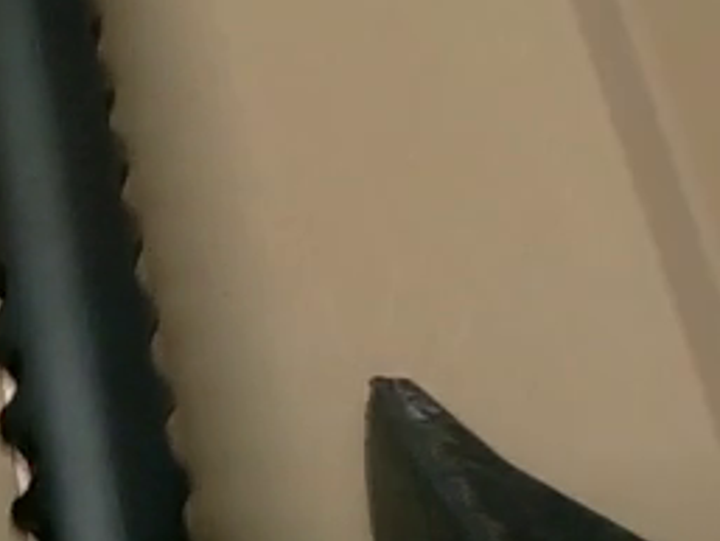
Measured in 3D, the distance from the surface at 63,413 to the surface at 172,363 is 43 millimetres.
The surface at 9,346 is at a depth of 119 millimetres.
The depth at the surface at 550,133 is 165 millimetres.
The real-world distance between the surface at 9,346 and the surface at 550,133 is approximately 85 millimetres.
From where the picture was taken, the surface at 287,133 is about 167 millimetres away.
Seen from the camera, the surface at 63,413 lies at a depth of 115 millimetres.
